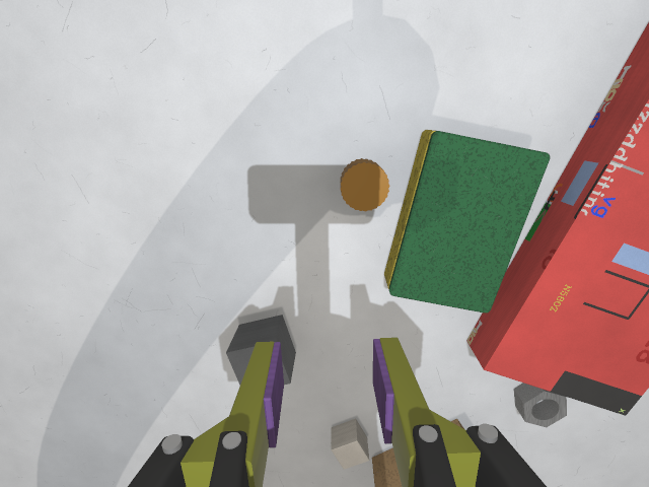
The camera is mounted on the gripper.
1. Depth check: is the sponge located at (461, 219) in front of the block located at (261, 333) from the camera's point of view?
yes
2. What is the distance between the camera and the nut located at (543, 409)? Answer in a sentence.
The nut located at (543, 409) sits 11.5 inches from the camera.
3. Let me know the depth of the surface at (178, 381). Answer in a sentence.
The distance from the camera to the surface at (178, 381) is 12.0 inches.
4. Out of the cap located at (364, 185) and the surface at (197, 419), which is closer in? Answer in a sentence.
In this photo, of the cap located at (364, 185) and the surface at (197, 419), the one closer to the camera is the cap located at (364, 185).
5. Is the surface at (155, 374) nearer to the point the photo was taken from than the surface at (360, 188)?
no
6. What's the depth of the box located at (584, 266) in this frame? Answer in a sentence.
The box located at (584, 266) lies at roughly 8.7 inches from the camera.
